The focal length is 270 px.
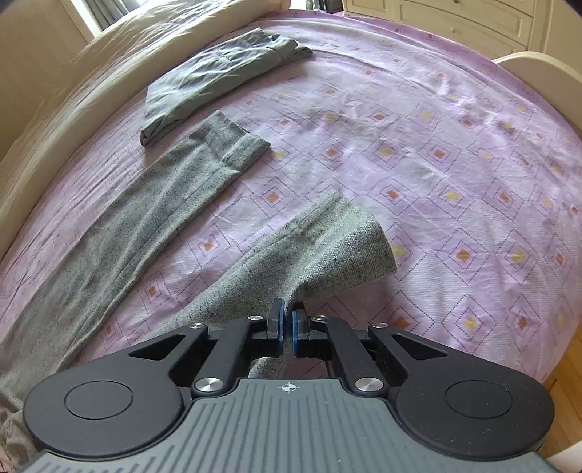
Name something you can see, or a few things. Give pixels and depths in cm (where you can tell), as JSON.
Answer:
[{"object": "folded grey-green garment", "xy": [218, 76], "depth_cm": 37.9}, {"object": "cream duvet", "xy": [66, 91]}]

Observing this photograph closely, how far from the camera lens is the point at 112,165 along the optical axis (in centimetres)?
40.7

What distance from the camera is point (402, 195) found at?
0.236m

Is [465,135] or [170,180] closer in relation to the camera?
[465,135]

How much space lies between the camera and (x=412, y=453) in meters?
0.034

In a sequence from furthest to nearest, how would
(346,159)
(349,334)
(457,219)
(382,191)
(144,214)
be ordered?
(144,214), (346,159), (382,191), (457,219), (349,334)

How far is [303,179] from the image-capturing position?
0.894ft

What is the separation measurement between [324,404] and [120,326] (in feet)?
0.933

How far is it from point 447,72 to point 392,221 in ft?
0.995

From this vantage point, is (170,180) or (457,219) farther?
(170,180)

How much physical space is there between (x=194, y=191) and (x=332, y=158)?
164mm

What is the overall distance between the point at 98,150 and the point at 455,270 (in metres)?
0.670

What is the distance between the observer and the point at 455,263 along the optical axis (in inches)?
7.64

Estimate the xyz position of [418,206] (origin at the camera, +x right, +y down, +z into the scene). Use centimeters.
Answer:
(12.1, -3.5, 22.6)

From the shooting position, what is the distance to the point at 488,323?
164 mm

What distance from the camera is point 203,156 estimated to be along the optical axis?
1.093ft

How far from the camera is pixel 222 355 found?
0.070 metres

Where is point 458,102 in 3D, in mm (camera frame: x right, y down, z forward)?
(229, -189, 270)
